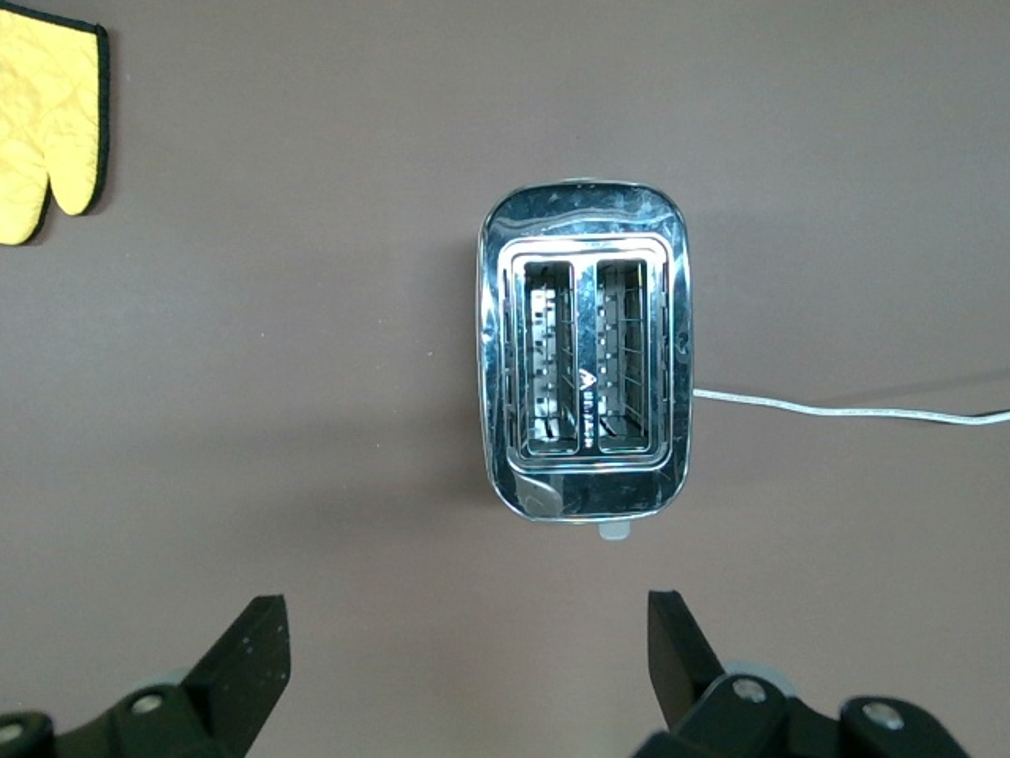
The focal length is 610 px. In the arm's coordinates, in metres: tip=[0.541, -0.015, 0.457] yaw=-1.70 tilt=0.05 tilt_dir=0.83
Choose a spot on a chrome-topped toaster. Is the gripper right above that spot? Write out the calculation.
Chrome-topped toaster: at (586, 373)
Spot straight below the gripper: (506, 429)
Gap right in the picture ≈ 0.059 m
Gap up in the picture ≈ 0.040 m
Picture right, in the arm's axes = (cos(yaw), sin(yaw)) = (cos(-1.70), sin(-1.70)) = (-0.129, -0.992)
Picture up, in the arm's axes = (-sin(yaw), cos(yaw)) = (0.992, -0.129)
Move = gap right × picture right + gap up × picture up = 0.059 × (-0.129, -0.992) + 0.040 × (0.992, -0.129) = (0.032, -0.064) m
New position = tip + move = (0.541, -0.015) + (0.032, -0.064) = (0.573, -0.079) m
Distance to move = √(0.032² + (-0.064)²) = 0.072 m
Lined up (within 0.02 m)? 0.072 ≥ 0.02, so no
